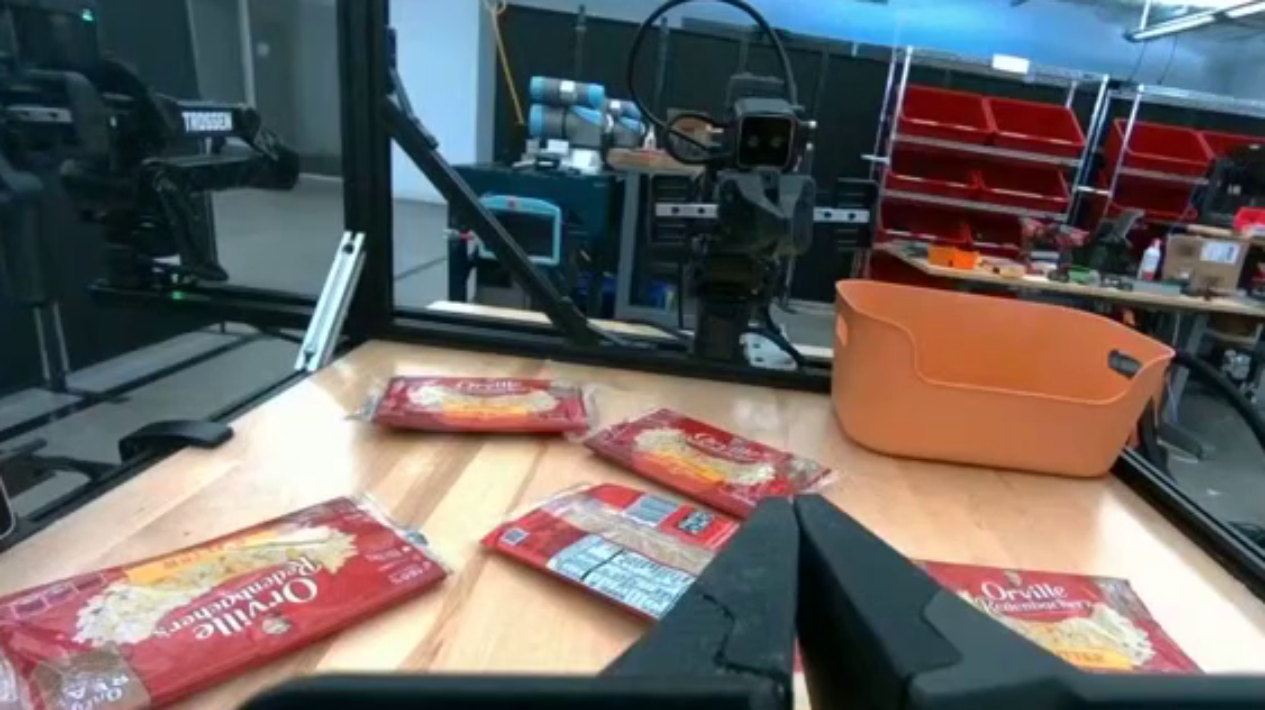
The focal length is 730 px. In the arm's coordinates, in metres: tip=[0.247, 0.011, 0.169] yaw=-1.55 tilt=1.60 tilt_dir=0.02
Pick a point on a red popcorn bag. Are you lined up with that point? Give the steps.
Red popcorn bag: pixel (124, 634)
Where the gripper would land if lowered vertically: below the image
Error right in the image ≈ -0.235 m
Error up in the image ≈ 0.150 m
Image right, in the arm's axes = (cos(yaw), sin(yaw)) = (cos(-1.55), sin(-1.55)) = (0.021, -1.000)
Image up, in the arm's axes = (-sin(yaw), cos(yaw)) = (1.000, 0.021)
Move = error right · image right + error up · image up = -0.235 · (0.021, -1.000) + 0.150 · (1.000, 0.021) = (0.145, 0.238) m
Goal = tip + move = (0.247, 0.011) + (0.145, 0.238) = (0.392, 0.249) m
Distance to move = √(0.145² + 0.238²) = 0.279 m
Lined up (within 0.02 m)? 0.279 ≥ 0.02, so no
